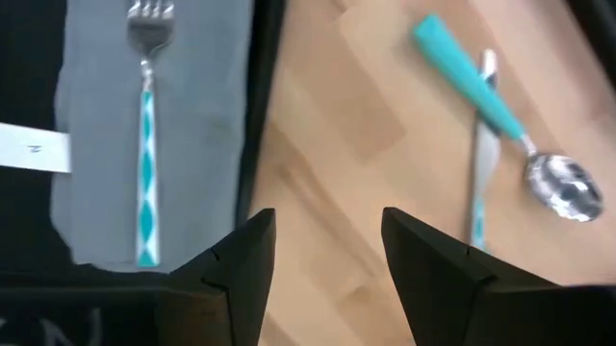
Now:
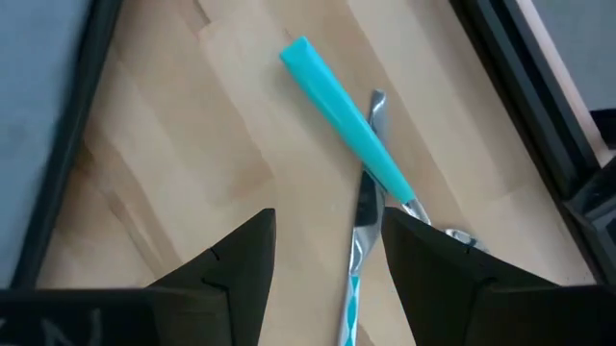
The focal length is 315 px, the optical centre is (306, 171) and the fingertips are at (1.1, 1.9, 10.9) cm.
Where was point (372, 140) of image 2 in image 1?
[484, 89]
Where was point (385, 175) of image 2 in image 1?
[499, 116]
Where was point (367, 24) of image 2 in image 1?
out of view
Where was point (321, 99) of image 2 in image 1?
[448, 62]
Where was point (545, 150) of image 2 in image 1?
out of view
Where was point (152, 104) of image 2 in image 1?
[306, 88]
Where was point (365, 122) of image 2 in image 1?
[477, 75]
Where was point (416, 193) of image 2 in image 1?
[524, 129]
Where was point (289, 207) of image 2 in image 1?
[419, 155]
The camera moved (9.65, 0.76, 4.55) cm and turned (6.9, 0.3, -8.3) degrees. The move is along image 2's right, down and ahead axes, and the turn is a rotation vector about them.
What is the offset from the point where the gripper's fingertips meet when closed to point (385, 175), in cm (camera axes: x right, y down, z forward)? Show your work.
Same point in image 1: (499, 116)
Lens distortion: small
With the camera's turn undone = (499, 116) rotated by (-6.9, -0.3, 8.3) degrees = (498, 182)
Parallax in x = 498 - 385 = 113 px
Pixels from centre = 498 - 306 = 192 px
Depth = (focal length · move right - pixels from centre · move ahead) / parallax = (315 · 9.65 - 192 · 4.55) / 113 = (3039.75 - 873.6) / 113 = 2166.15 / 113 = 19.2 cm
Right of the camera = (x - centre x) · depth / focal length = (385 - 306) · 19.2 / 315 = 4.8 cm
Down from the camera = (y - centre y) · depth / focal length = (175 - 171) · 19.2 / 315 = 0.2 cm
From the fingertips = (right, down, depth) - fingertips = (4.8, 0.2, 19.2) - (1.1, 1.9, 10.9) = (3.7, -1.7, 8.3) cm
Between the fingers? no
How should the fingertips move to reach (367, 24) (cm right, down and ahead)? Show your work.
Same point in image 1: out of view, so can't triangulate
Estimated depth ≈ 18.8 cm
Right of the camera = (x - centre x) · depth / focal length = (367 - 306) · 18.8 / 315 = 3.6 cm
Down from the camera = (y - centre y) · depth / focal length = (24 - 171) · 18.8 / 315 = -8.8 cm
From the fingertips = (right, down, depth) - fingertips = (3.6, -8.8, 18.8) - (1.1, 1.9, 10.9) = (2.5, -10.7, 7.9) cm
Between the fingers? no
